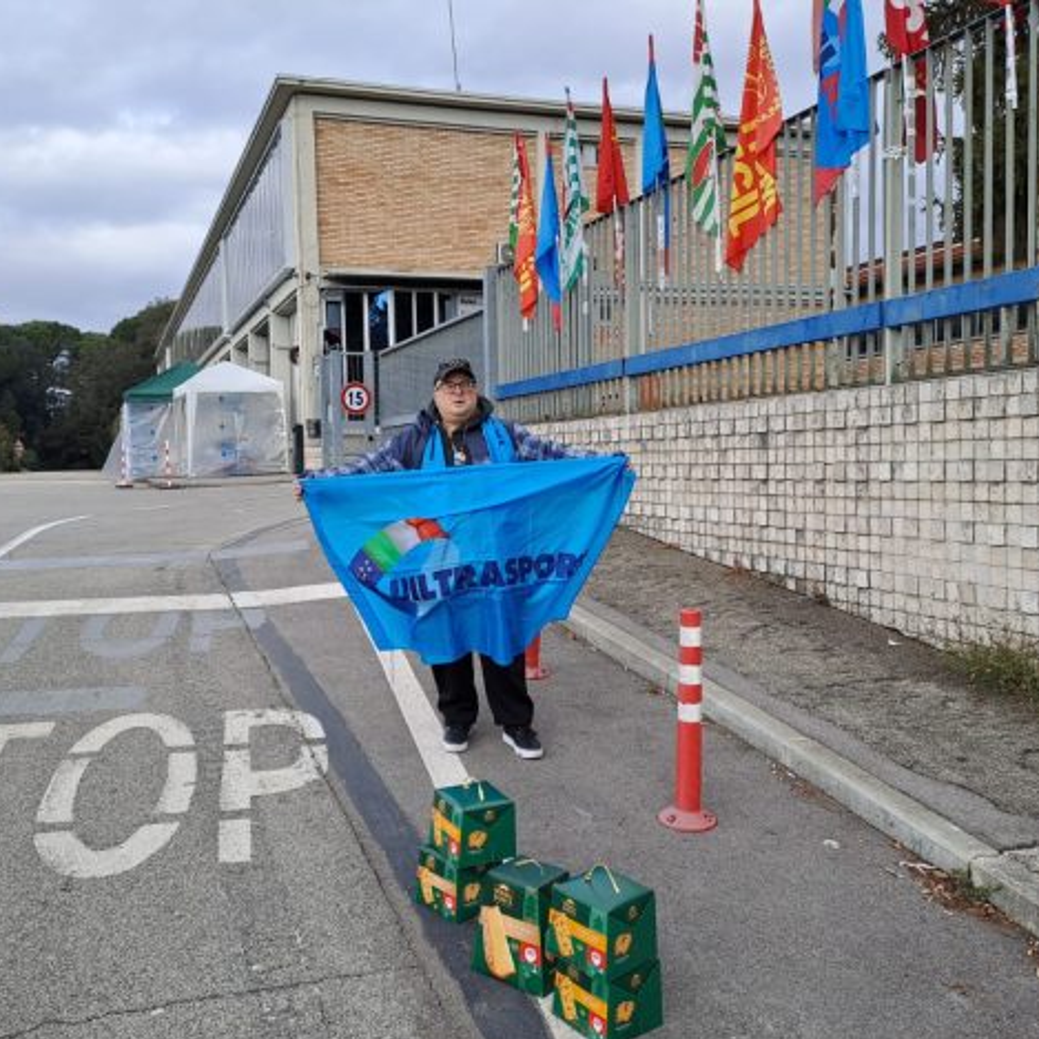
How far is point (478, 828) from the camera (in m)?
3.607
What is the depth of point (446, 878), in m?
3.664
